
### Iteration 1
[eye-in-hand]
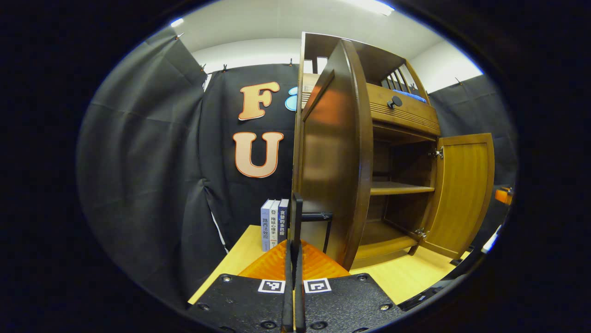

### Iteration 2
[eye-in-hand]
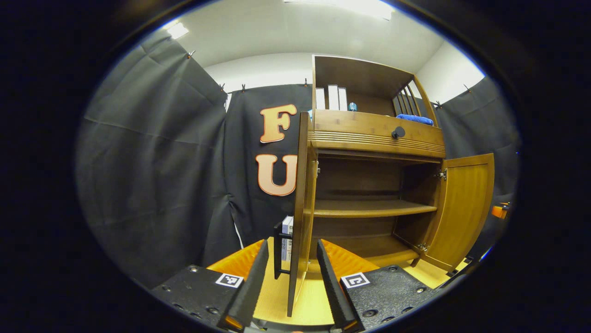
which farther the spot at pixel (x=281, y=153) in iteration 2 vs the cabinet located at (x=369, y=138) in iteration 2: The spot at pixel (x=281, y=153) in iteration 2.
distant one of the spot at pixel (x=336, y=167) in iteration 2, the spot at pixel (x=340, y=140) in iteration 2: The spot at pixel (x=336, y=167) in iteration 2.
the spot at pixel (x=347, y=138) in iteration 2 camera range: 15.0 inches.
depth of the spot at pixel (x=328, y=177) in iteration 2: 28.3 inches.
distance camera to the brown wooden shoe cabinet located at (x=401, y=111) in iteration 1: 12.1 inches.
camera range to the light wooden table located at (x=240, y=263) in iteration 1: 18.1 inches.
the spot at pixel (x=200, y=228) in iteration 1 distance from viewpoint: 29.3 inches.
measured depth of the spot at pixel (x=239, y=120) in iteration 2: 40.2 inches.
